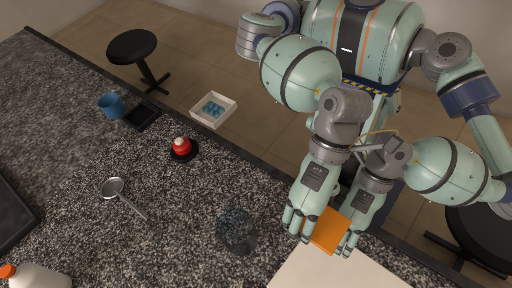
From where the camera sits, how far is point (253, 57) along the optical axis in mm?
654

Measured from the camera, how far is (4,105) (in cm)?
159.1

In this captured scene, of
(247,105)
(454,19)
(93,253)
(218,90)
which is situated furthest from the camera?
(218,90)

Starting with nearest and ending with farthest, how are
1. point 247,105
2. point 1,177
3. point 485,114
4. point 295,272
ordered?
point 485,114, point 295,272, point 1,177, point 247,105

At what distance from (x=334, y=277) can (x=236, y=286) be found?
283 mm

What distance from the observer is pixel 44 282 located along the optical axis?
0.860 meters

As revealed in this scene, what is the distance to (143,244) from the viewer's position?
3.302ft

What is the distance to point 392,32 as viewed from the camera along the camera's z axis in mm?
722

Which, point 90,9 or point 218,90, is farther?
point 90,9

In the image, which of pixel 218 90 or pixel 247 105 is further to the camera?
pixel 218 90

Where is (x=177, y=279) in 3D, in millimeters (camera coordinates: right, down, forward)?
(-240, 414, 922)

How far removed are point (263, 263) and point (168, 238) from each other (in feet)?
1.086

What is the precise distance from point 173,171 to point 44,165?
1.964 feet

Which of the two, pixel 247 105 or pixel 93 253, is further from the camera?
pixel 247 105

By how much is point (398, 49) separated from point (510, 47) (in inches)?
61.91

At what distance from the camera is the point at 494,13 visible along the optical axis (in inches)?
66.58

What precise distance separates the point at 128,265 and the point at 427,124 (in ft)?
6.755

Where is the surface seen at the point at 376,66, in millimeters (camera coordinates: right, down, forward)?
(320, -206, 801)

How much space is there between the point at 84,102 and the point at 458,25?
218.4 cm

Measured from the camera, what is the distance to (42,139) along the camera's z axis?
1389 mm

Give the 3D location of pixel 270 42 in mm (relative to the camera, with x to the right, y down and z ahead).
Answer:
(25, -178, 531)

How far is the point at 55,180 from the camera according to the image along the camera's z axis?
1.231 meters

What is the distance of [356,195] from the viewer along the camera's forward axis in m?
0.598
